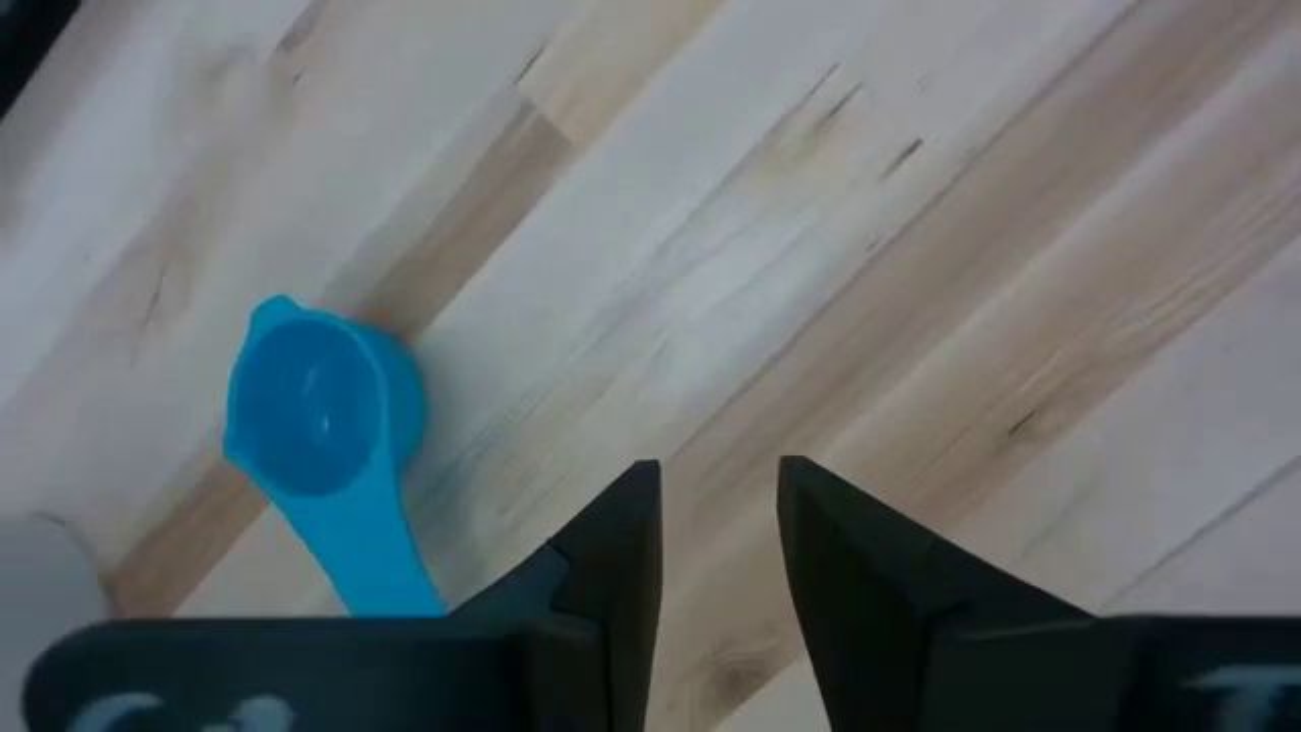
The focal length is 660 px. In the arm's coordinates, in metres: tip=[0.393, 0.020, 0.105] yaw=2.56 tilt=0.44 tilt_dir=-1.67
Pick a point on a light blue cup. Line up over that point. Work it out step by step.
Light blue cup: at (316, 415)
Where the gripper would land: (762, 442)
Gap right in the image ≈ -0.171 m
Gap up in the image ≈ 0.009 m
Image right, in the arm's axes = (cos(yaw), sin(yaw)) = (cos(2.56), sin(2.56)) = (-0.836, 0.549)
Image up, in the arm's axes = (-sin(yaw), cos(yaw)) = (-0.549, -0.836)
Move = gap right × image right + gap up × image up = -0.171 × (-0.836, 0.549) + 0.009 × (-0.549, -0.836) = (0.138, -0.101) m
Goal = tip + move = (0.393, 0.020) + (0.138, -0.101) = (0.531, -0.081) m
Distance to move = √(0.138² + (-0.101)²) = 0.171 m
Lined up before the move (within 0.02 m)? 0.171 ≥ 0.02, so no
